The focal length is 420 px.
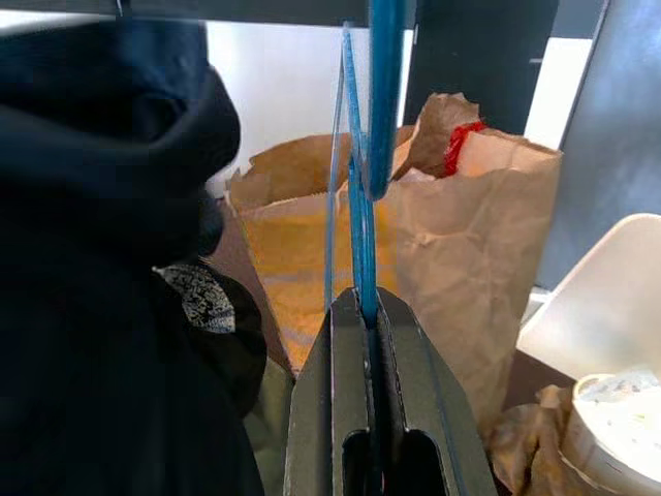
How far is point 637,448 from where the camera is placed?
0.25m

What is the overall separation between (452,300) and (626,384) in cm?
16.8

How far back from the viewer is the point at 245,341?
347 millimetres

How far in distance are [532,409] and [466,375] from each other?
0.10m

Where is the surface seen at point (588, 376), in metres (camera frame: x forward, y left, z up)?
(0.304, -0.191, -0.102)

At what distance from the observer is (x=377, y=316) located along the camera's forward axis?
0.302 ft

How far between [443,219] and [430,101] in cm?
13.8

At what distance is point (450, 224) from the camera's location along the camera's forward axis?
0.720 feet

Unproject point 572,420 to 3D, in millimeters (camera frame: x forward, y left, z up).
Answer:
(283, -167, -125)

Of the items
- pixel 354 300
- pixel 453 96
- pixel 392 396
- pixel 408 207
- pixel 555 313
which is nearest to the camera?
pixel 392 396

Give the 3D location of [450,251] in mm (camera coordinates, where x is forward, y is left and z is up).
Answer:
(222, -64, -6)

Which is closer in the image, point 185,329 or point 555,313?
point 185,329

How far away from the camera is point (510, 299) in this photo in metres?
0.26

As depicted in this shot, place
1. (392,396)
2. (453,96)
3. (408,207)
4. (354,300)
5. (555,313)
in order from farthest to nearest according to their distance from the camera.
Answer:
(555,313) > (453,96) > (408,207) > (354,300) > (392,396)

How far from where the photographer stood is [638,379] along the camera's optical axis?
295 mm

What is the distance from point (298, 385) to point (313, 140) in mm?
260

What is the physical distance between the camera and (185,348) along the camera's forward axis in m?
0.30

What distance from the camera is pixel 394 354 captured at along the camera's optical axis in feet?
0.25

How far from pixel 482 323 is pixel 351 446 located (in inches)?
8.06

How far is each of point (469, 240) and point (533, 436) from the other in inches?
6.91

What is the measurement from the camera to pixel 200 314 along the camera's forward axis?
346mm

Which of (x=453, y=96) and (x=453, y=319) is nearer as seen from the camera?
(x=453, y=319)

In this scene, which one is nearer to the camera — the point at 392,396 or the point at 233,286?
the point at 392,396
